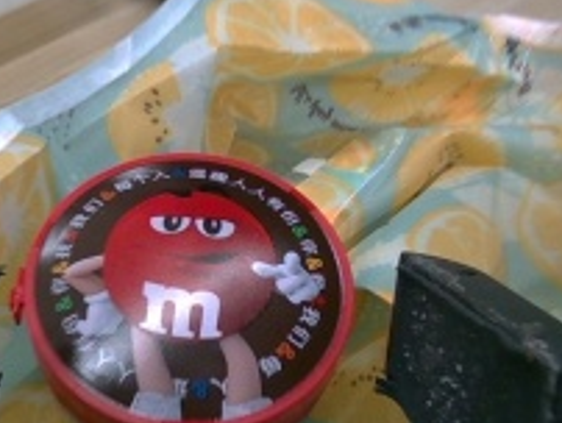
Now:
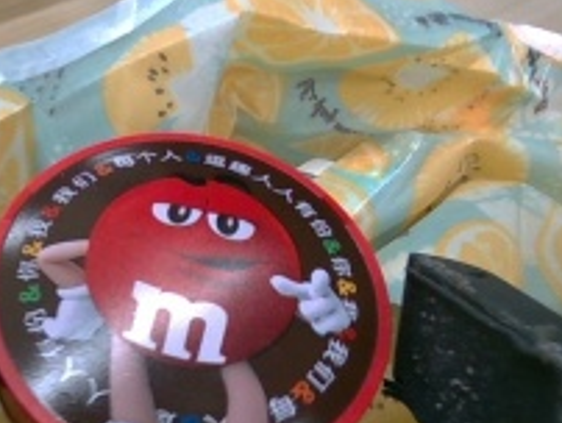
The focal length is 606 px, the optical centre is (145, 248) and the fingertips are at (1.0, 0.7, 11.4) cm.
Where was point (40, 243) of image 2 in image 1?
[65, 262]
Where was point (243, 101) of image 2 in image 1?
[241, 112]
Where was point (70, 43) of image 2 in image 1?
[78, 86]
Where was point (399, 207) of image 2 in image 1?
[383, 199]
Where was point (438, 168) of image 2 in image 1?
[418, 161]
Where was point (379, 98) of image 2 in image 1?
[370, 95]
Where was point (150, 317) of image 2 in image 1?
[159, 308]
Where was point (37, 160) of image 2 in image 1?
[57, 190]
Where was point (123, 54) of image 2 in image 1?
[123, 91]
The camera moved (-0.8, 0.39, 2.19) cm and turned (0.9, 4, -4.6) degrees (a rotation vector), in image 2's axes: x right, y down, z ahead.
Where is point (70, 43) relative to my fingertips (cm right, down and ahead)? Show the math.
Match in image 1: (78, 86)
Lens distortion: small
Corrected for the turn = (78, 86) rotated by (-0.9, -4, 4.6) degrees = (48, 88)
Disparity in y = 88 − 43 = 45 px
Pixels from centre = 88 − 248 = -160 px
Depth = (focal length × move down − pixels from centre × move ahead) ÷ disparity = (606 × 0.39 − (-160) × 2.19) ÷ 45 = (236.34 − (-350.4)) ÷ 45 = 586.74 ÷ 45 = 13.0 cm
Right of the camera = (x − centre x) × depth ÷ focal length = (70 − 145) × 13.0 ÷ 606 = -1.6 cm
Down from the camera = (y − centre y) × depth ÷ focal length = (43 − 248) × 13.0 ÷ 606 = -4.4 cm
From the fingertips = (right, down, depth) − fingertips = (-1.6, -4.4, 13.0) − (1.0, 0.7, 11.4) = (-2.6, -5.1, 1.6) cm
Between the fingers? no
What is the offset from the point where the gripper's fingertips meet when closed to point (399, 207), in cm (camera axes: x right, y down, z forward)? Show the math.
Match in image 1: (383, 199)
Lens distortion: small
Corrected for the turn = (383, 199) rotated by (-0.9, -4, 4.6) degrees = (338, 227)
Disparity in x = 338 − 399 = -61 px
Pixels from centre = 338 − 145 = 193 px
Depth = (focal length × move right − pixels from centre × move ahead) ÷ disparity = (606 × (-0.8) − 193 × 2.19) ÷ (-61) = (-484.8 − 422.67) ÷ (-61) = -907.47 ÷ (-61) = 14.9 cm
Right of the camera = (x − centre x) × depth ÷ focal length = (399 − 145) × 14.9 ÷ 606 = 6.2 cm
Down from the camera = (y − centre y) × depth ÷ focal length = (207 − 248) × 14.9 ÷ 606 = -1.0 cm
From the fingertips = (right, down, depth) − fingertips = (6.2, -1.0, 14.9) − (1.0, 0.7, 11.4) = (5.2, -1.7, 3.5) cm
Between the fingers? no
